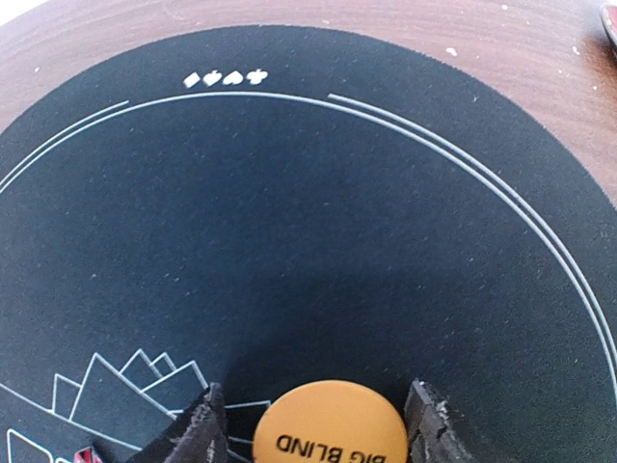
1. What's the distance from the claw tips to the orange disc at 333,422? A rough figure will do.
Roughly 1 cm.
